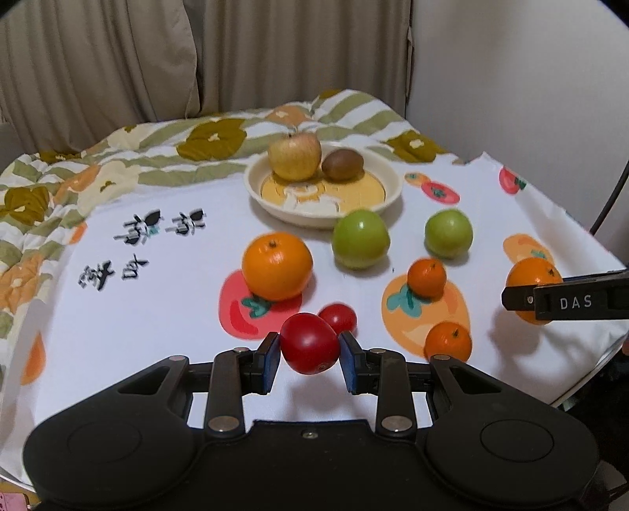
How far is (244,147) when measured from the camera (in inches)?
33.15

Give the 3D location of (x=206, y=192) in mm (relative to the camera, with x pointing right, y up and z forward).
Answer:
(-146, 113, 385)

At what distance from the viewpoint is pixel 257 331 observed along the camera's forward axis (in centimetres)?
23.7

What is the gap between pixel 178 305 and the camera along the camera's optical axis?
0.828ft

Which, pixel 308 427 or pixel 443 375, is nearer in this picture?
pixel 308 427

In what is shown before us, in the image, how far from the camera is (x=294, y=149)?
1.133 ft

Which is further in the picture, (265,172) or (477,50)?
(477,50)

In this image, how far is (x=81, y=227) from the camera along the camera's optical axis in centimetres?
33.8

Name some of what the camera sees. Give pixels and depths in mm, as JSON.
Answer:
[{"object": "red tomato", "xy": [309, 343], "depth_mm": 137}, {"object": "cream dish", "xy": [392, 185], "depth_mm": 352}]

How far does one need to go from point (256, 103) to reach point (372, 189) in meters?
1.155

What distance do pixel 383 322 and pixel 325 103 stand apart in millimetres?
1139

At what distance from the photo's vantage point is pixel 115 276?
27.6 centimetres

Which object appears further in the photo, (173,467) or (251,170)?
(251,170)

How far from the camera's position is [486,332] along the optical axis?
9.08 inches

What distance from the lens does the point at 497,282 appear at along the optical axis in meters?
0.272

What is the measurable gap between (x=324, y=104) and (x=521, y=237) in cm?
105.0

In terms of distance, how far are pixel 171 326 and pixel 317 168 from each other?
0.883ft

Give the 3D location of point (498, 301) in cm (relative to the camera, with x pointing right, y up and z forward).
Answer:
(19.2, -2.9, 25.4)
